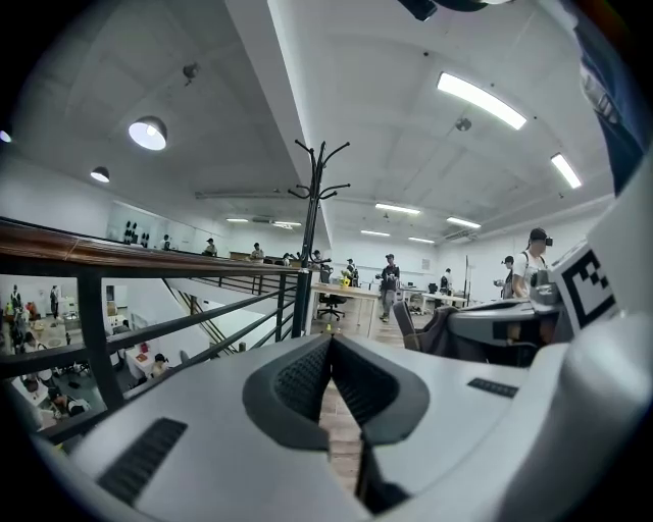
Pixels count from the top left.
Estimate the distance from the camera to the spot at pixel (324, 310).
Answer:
Depth: 3.33 meters.
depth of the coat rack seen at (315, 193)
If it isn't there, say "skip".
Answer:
Looks like 0.75 meters.
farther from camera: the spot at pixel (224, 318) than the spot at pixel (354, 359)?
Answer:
yes
